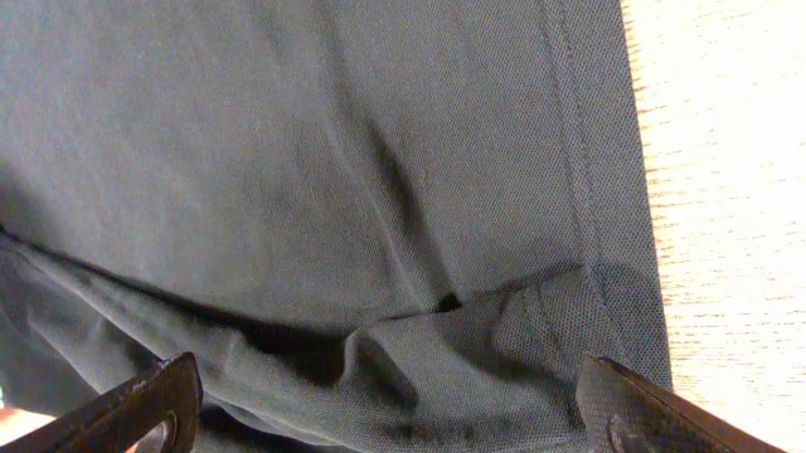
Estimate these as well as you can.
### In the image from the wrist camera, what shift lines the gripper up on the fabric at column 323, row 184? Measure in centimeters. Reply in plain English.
To aim the arm at the fabric, jog it 3.0 centimeters to the left and 1.9 centimeters up.

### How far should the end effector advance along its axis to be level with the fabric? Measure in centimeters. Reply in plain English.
The remaining forward travel before the fingers are even with the fabric is 8.0 centimeters.

